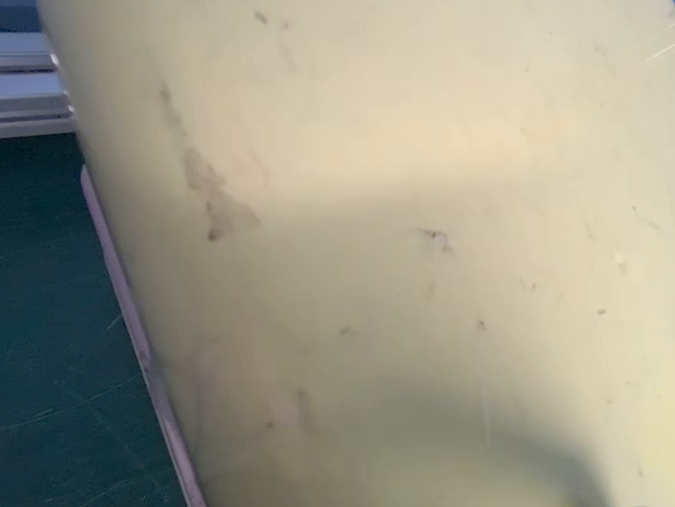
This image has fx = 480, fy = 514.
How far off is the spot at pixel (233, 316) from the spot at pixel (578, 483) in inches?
2.9

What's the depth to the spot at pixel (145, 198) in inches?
3.4

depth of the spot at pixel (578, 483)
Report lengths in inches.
3.6

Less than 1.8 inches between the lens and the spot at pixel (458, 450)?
Nope.

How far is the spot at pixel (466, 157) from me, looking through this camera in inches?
4.1

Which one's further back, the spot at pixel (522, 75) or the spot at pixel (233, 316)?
spot at pixel (522, 75)

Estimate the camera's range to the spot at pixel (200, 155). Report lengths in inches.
3.4

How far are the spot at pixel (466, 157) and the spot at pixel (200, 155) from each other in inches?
2.2

